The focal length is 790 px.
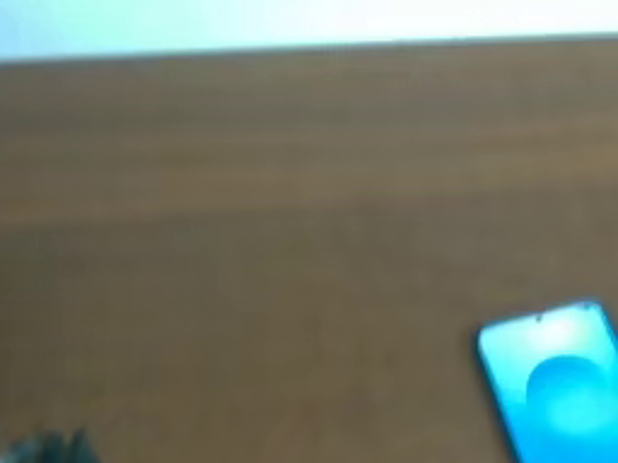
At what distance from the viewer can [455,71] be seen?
556 millimetres

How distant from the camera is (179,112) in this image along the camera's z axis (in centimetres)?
54.8

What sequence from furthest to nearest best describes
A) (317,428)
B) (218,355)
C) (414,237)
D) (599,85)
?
(599,85)
(414,237)
(218,355)
(317,428)

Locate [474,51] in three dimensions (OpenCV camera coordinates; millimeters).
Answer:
(123, -134, 568)

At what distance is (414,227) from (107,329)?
179 millimetres

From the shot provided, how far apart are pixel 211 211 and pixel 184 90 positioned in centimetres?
11.0

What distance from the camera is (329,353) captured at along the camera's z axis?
1.405 feet

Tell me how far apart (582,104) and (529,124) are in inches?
1.78

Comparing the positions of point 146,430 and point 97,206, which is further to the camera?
point 97,206

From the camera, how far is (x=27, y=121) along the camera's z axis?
1.812 feet

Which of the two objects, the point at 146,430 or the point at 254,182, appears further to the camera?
the point at 254,182

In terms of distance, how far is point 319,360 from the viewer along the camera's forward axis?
42.6 cm

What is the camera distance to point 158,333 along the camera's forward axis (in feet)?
1.464

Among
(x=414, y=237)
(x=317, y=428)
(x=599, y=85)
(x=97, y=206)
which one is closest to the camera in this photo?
(x=317, y=428)

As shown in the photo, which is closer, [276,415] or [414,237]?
[276,415]

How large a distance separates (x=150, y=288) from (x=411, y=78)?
23.0cm

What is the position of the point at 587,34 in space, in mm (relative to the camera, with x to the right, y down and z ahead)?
(213, -152, 571)

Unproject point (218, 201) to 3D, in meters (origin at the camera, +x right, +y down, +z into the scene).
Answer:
(-0.052, -0.019, 0.498)

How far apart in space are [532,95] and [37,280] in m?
0.334

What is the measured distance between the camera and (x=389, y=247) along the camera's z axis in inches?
18.38

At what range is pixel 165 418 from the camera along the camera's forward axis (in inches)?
16.35

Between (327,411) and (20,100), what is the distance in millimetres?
310

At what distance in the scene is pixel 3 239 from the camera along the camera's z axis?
49.3 centimetres
